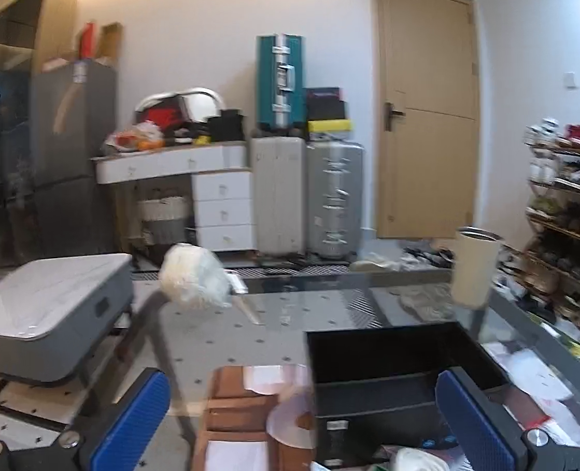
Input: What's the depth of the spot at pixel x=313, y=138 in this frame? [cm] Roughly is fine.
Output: 184
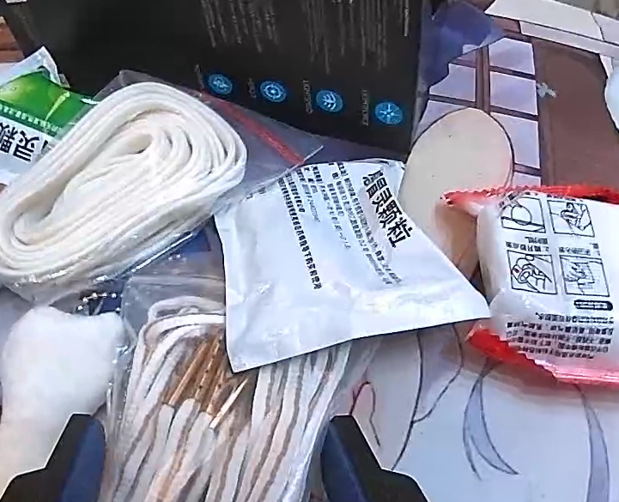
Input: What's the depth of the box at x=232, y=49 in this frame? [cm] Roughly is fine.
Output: 17
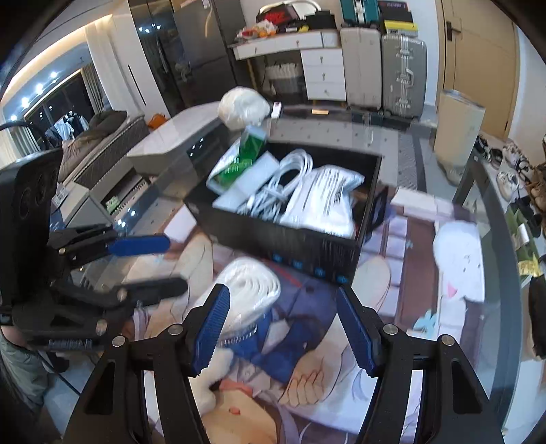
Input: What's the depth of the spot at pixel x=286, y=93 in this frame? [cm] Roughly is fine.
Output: 163
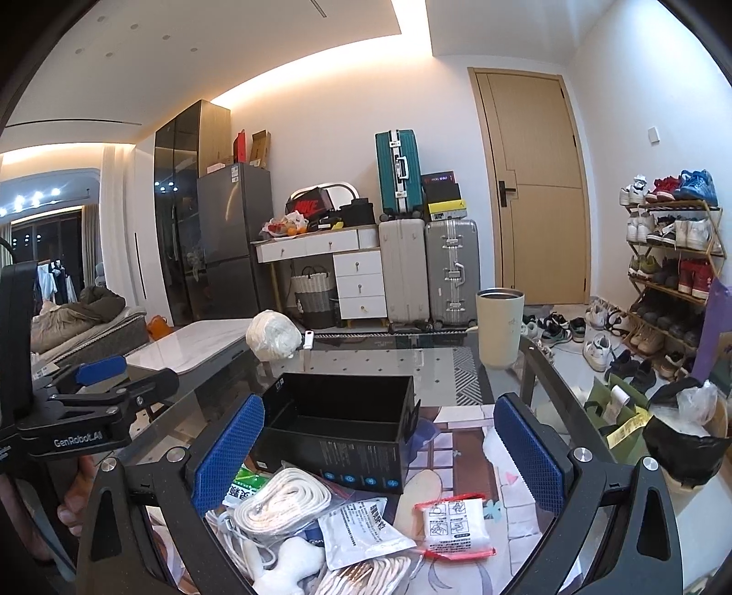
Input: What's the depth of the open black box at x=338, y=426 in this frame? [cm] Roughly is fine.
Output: 35
